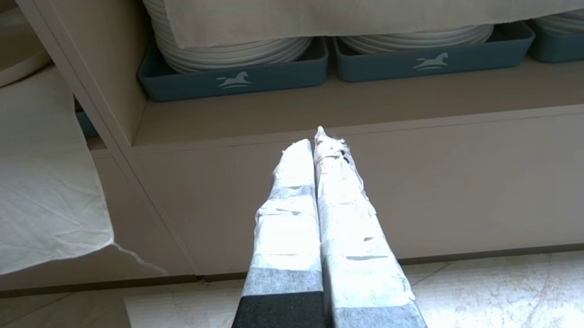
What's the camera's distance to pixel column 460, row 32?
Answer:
Somewhere near 48cm.
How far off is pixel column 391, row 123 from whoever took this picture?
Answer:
That's 46cm.
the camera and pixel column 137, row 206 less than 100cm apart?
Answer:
yep
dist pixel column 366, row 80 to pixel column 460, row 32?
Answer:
About 13cm.
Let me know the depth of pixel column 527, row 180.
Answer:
Approximately 57cm.
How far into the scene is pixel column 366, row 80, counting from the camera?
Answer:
52cm or so.
